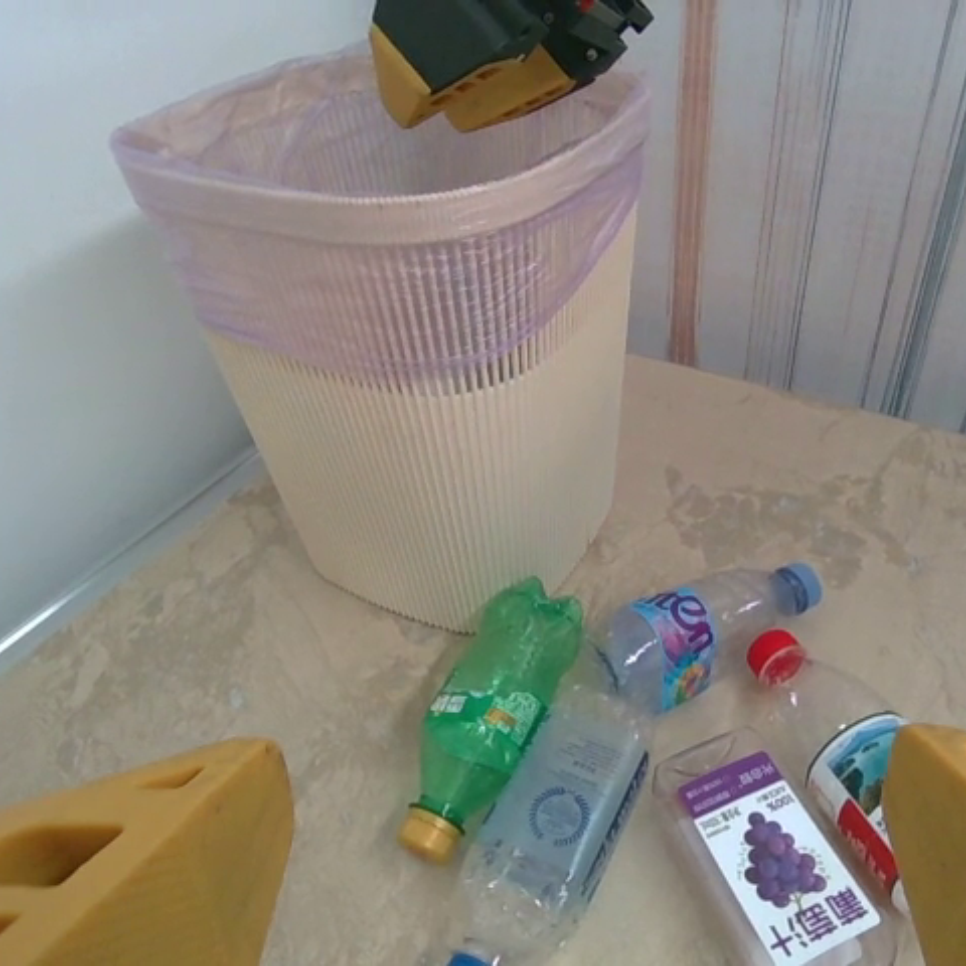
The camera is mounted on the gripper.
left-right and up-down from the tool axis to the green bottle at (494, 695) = 4.5cm left; 21.8cm down
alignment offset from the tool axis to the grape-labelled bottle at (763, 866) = 8.6cm right; 24.8cm down
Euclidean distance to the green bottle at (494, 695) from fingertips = 34.0cm
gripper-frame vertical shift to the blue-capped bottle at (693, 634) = 20.1cm down
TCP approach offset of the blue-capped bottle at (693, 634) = 28.9cm
